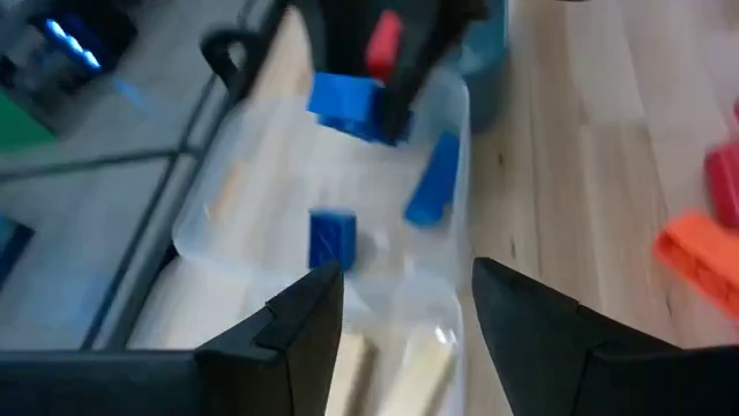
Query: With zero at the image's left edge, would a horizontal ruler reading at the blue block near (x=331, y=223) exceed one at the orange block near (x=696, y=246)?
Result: No
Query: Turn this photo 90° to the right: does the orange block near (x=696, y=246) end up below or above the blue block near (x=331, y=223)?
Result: Below
